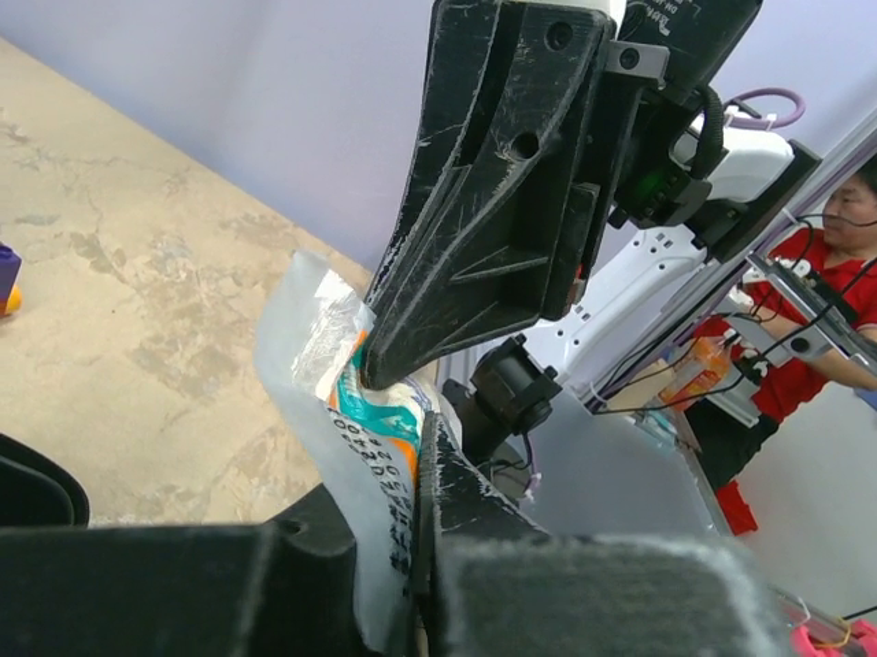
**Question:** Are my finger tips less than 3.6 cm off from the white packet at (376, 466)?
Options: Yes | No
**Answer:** No

